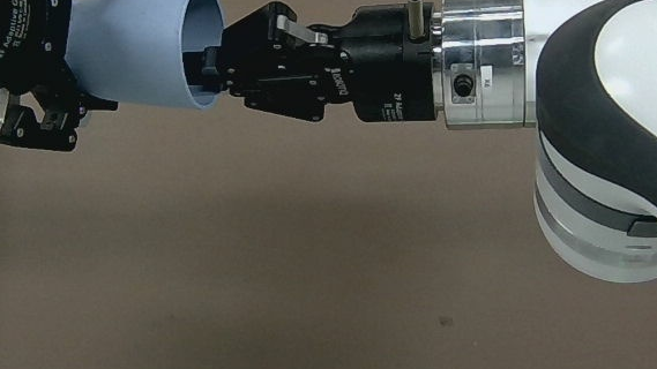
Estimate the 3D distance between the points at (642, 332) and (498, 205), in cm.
20.4
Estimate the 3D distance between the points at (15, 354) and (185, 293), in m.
0.191
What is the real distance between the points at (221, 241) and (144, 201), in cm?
9.3
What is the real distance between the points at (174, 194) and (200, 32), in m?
0.347
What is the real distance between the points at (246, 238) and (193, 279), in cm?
7.2
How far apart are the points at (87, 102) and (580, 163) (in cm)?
30.2
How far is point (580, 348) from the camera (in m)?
0.838
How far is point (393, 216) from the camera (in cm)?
84.7
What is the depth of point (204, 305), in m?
0.840
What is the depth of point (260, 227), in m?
0.845
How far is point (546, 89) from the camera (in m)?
0.354
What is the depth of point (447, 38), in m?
0.458
